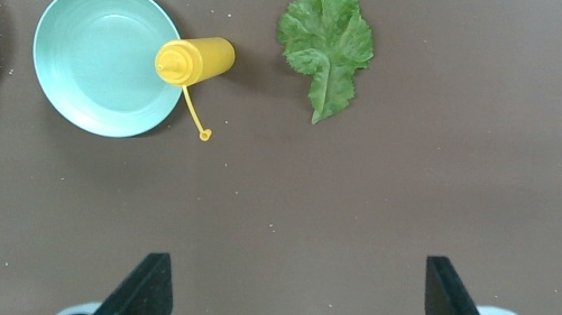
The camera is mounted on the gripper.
Prompt: Tapping the lettuce leaf on its right side as the camera sees it: will that move the lettuce leaf away from the yellow squeeze bottle at (x=185, y=62)?
Response: No.

Prompt: To keep a napkin apart from the yellow squeeze bottle at (x=185, y=62), which side of the photo, left or right, should it be placed on?
Response: Right.

